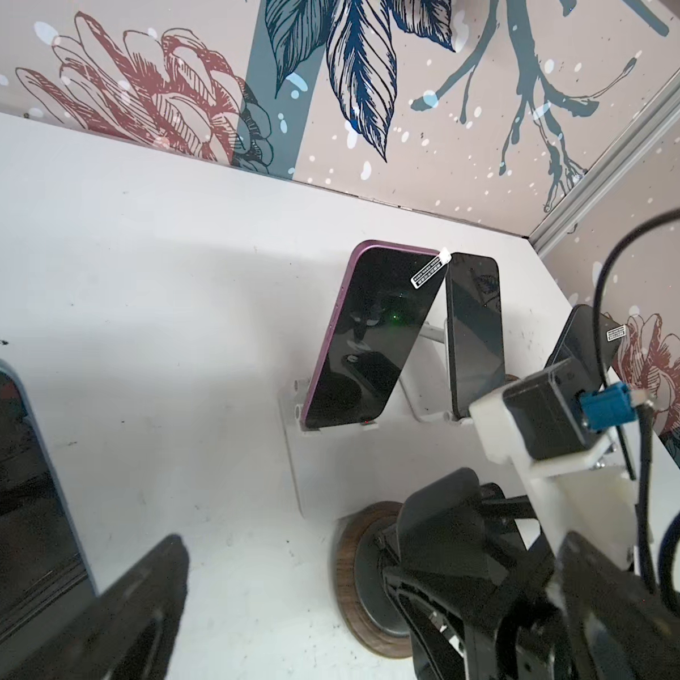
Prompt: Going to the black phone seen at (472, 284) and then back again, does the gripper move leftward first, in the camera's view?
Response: No

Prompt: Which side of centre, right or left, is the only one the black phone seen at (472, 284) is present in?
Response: Right

